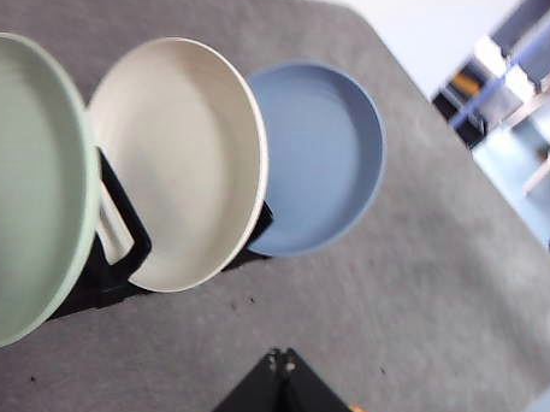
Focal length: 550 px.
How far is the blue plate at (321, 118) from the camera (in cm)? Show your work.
Real size ≈ 18.4 cm
Opposite edges: (317, 64), (317, 248)
Size in the image = 248 − 64 = 184 px
Distance from the camera = focal length × real size / size in the image = 550 × 18.4 / 184 = 55.0 cm
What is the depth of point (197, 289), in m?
0.529
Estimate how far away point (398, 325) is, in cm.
64.7
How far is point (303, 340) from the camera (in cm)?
56.1
